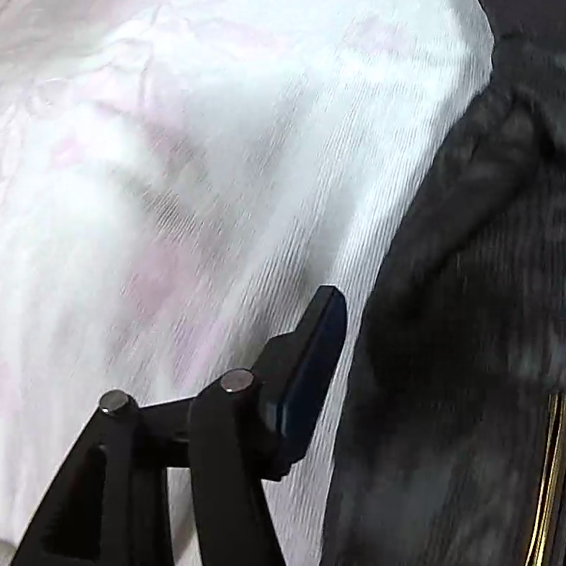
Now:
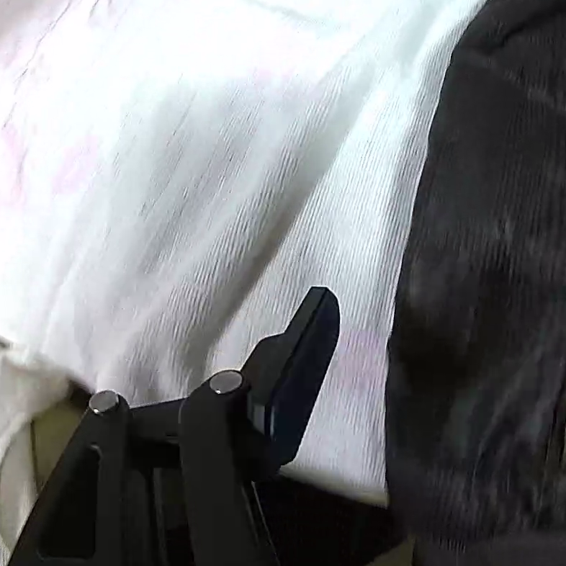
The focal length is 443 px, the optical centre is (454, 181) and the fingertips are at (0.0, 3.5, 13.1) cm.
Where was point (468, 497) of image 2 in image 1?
out of view
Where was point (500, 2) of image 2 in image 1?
[444, 189]
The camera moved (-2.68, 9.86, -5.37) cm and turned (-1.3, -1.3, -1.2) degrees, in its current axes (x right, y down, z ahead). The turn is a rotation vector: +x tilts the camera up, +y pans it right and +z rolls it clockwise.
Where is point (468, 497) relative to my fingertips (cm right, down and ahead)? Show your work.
Match in image 1: out of view, so can't triangulate
Estimated depth: about 12.7 cm
Right of the camera: about 0.5 cm
Down from the camera: about 11.2 cm
From the fingertips = (right, down, depth) - fingertips = (0.5, 11.2, 12.7) - (0.0, 3.5, 13.1) = (0.5, 7.7, -0.4) cm
Between the fingers? no
